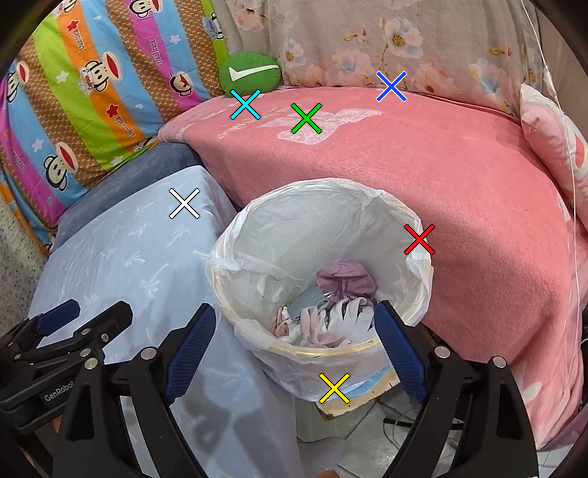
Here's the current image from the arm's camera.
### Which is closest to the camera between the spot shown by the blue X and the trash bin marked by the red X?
the trash bin marked by the red X

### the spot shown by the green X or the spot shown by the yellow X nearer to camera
the spot shown by the yellow X

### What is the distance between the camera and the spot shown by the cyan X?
783 millimeters

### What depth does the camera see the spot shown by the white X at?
387 millimeters

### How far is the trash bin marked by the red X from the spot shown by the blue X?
834 millimeters

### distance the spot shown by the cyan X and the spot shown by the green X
460 millimeters

